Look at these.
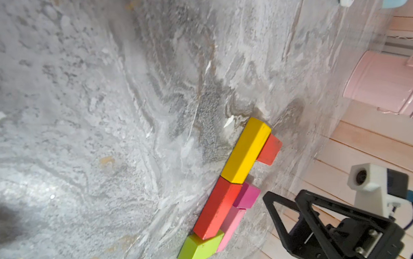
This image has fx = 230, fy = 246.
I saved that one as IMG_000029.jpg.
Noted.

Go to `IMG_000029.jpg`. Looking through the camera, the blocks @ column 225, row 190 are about 0.223 meters away.
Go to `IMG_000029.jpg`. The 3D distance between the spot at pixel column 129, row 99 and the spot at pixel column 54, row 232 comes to 0.072 meters.
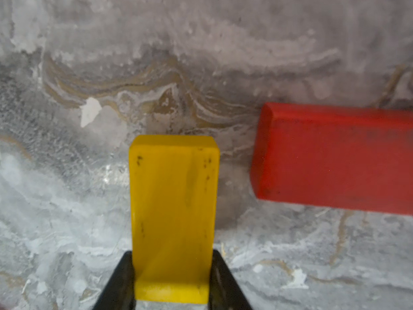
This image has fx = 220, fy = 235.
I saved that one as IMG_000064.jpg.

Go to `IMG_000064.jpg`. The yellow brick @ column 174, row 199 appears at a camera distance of 0.072 meters.
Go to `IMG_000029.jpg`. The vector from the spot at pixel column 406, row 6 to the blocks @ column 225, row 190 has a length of 0.633 meters.
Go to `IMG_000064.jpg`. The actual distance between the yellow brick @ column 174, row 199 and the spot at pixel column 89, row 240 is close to 0.068 meters.
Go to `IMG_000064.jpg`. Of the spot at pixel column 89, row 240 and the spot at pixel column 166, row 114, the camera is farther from the spot at pixel column 89, row 240.
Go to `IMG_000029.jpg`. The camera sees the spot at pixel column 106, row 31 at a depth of 0.083 meters.
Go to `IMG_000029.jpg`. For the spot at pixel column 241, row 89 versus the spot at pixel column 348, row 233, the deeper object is the spot at pixel column 348, row 233.
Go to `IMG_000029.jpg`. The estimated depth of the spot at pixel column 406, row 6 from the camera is 0.613 meters.
